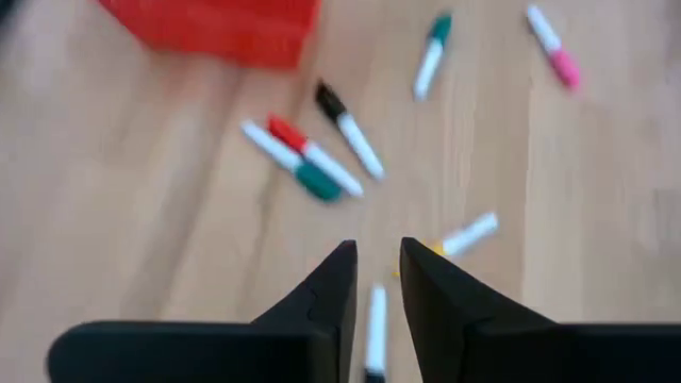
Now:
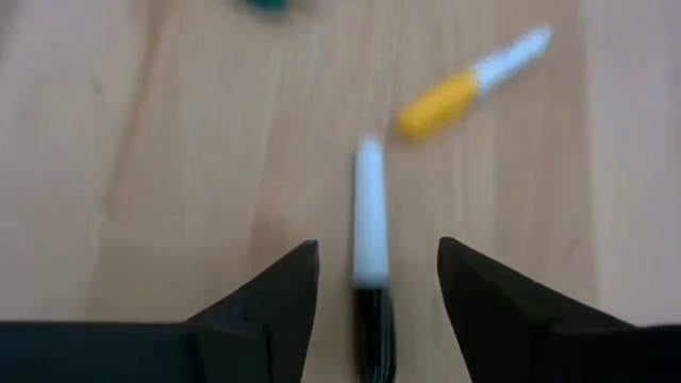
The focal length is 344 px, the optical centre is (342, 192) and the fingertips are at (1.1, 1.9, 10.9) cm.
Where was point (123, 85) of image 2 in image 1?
[249, 249]
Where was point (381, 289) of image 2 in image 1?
[380, 377]
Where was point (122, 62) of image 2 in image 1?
[249, 235]
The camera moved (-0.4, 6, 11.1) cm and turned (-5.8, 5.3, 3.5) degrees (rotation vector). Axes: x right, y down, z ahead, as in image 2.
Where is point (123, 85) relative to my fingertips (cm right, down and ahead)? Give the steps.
Match in image 1: (249, 249)
Lens distortion: small
Without the rotation = (249, 249) rotated by (5.8, -5.3, -3.5) degrees = (218, 221)
Parallax in y = 221 - 85 = 136 px
Pixels from centre = 221 - 192 = 29 px
Depth = (focal length * move down - pixels from centre * move ahead) / parallax = (344 * 6 - 29 * 11.1) / 136 = (2064 - 321.9) / 136 = 1742.1 / 136 = 12.8 cm
Right of the camera = (x - centre x) * depth / focal length = (123 - 342) * 12.8 / 344 = -8.1 cm
Down from the camera = (y - centre y) * depth / focal length = (85 - 192) * 12.8 / 344 = -4.0 cm
From the fingertips = (right, down, depth) - fingertips = (-8.1, -4.0, 12.8) - (1.1, 1.9, 10.9) = (-9.2, -5.9, 1.9) cm
Would closing now pinch that exact spot? no
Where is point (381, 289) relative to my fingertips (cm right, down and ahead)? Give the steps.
Match in image 1: (380, 377)
Lens distortion: small
Without the rotation = (380, 377) rotated by (5.8, -5.3, -3.5) degrees = (357, 332)
Parallax in y = 332 - 289 = 43 px
Pixels from centre = 332 - 192 = 140 px
Depth = (focal length * move down - pixels from centre * move ahead) / parallax = (344 * 6 - 140 * 11.1) / 43 = (2064 - 1554) / 43 = 510 / 43 = 11.9 cm
Right of the camera = (x - centre x) * depth / focal length = (381 - 342) * 11.9 / 344 = 1.3 cm
Down from the camera = (y - centre y) * depth / focal length = (289 - 192) * 11.9 / 344 = 3.4 cm
From the fingertips = (right, down, depth) - fingertips = (1.3, 3.4, 11.9) - (1.1, 1.9, 10.9) = (0.2, 1.5, 1.0) cm
Would closing now pinch that exact spot? maybe
